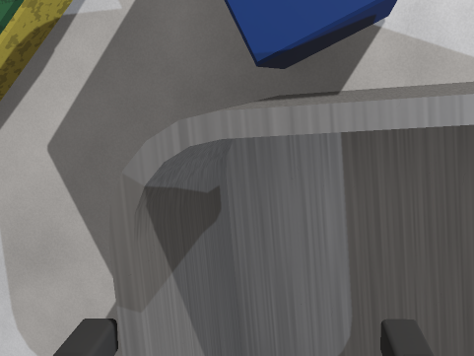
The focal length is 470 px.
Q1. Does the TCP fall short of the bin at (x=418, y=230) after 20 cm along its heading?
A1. No.

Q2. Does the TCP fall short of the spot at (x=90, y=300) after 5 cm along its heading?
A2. Yes.

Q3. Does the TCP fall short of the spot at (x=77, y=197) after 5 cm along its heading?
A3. Yes.

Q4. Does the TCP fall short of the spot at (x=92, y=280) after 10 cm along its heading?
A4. No.

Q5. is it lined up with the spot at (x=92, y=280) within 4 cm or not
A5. No.

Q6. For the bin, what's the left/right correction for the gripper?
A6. 5.9 cm to the right.

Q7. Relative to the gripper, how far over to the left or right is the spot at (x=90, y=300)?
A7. 7.7 cm to the left.

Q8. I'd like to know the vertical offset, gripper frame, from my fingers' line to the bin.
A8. 0.6 cm up.

